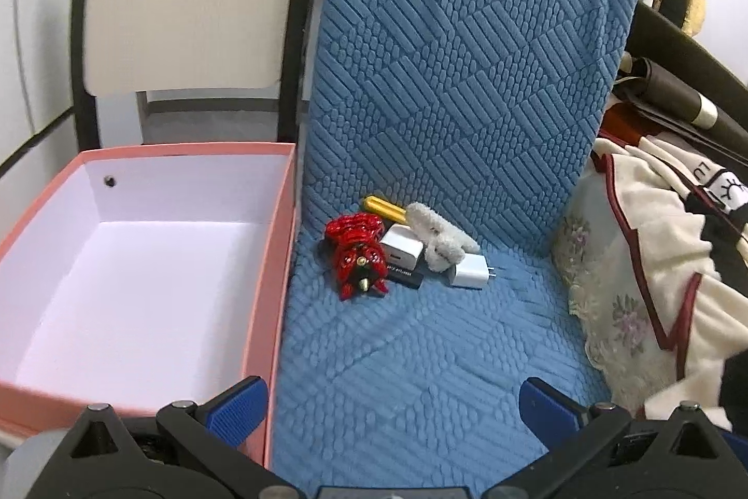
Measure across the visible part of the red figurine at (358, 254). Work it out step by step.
True size: about 5.9 cm
Endpoints: (334, 259), (382, 250)
Apparent size = sqrt((382 - 334)^2 + (259 - 250)^2) = 49 px
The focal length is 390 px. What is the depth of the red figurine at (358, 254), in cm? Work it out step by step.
Depth = focal length * true size / apparent size = 390 * 5.9 / 49 = 47.0 cm
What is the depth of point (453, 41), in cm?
37.5
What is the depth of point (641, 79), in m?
0.459
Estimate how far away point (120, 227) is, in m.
0.463
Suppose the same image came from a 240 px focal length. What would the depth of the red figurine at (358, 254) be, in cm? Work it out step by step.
Depth = focal length * true size / apparent size = 240 * 5.9 / 49 = 28.9 cm
